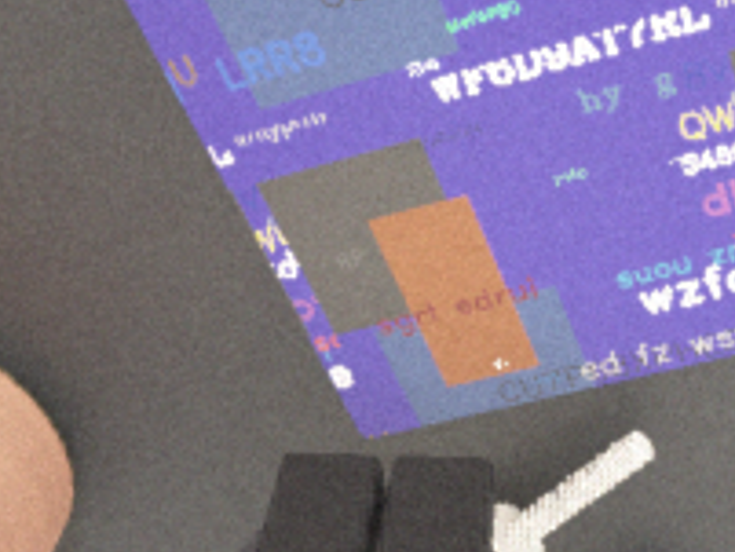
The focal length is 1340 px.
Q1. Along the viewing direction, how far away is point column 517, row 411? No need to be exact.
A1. Approx. 24 cm

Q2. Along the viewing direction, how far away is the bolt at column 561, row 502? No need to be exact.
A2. Approx. 24 cm

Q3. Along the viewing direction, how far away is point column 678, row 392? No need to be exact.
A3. Approx. 23 cm

